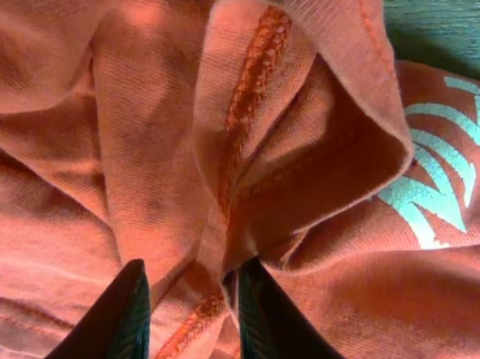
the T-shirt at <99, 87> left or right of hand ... left
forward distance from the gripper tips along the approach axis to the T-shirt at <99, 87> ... 3.5 cm
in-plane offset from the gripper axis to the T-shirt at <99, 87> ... left by 2.5 cm, up by 3.3 cm
